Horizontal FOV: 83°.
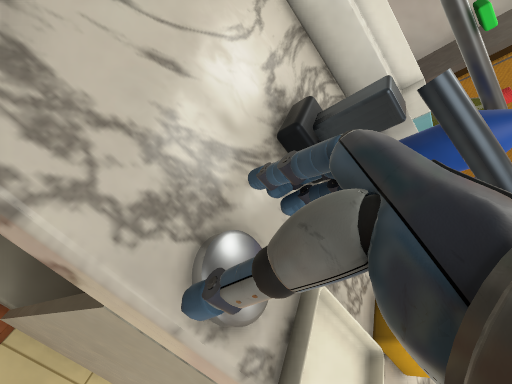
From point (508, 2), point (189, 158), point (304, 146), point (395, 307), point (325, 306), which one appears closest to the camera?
point (395, 307)

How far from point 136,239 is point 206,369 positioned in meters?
0.112

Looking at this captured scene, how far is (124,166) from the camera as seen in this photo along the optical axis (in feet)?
0.598

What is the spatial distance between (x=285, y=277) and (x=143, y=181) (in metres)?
0.133

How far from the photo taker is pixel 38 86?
16.0cm

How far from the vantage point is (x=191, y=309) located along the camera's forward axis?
0.120 metres

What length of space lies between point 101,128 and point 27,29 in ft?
0.215

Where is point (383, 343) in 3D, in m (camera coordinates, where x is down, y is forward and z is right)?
(0.175, 0.332, 0.147)

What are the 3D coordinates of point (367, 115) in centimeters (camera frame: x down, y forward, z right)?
(-7.6, 28.6, 11.1)

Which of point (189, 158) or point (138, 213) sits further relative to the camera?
point (189, 158)

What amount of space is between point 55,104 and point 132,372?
1.641 ft

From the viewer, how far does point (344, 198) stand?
8.1 centimetres

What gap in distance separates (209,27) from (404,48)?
835 millimetres

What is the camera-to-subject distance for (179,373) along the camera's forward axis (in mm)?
353

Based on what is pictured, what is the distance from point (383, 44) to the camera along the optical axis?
906 millimetres

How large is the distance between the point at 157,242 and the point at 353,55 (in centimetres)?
46.6

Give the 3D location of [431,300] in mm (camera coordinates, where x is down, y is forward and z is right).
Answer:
(21, 55, 34)

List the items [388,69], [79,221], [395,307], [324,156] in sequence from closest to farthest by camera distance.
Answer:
[395,307] → [324,156] → [79,221] → [388,69]

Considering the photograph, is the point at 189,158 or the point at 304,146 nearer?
the point at 189,158

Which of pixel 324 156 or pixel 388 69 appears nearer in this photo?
pixel 324 156

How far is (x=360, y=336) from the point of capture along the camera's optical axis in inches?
11.84

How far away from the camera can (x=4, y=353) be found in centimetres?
70.9

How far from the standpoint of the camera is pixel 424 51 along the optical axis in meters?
2.450
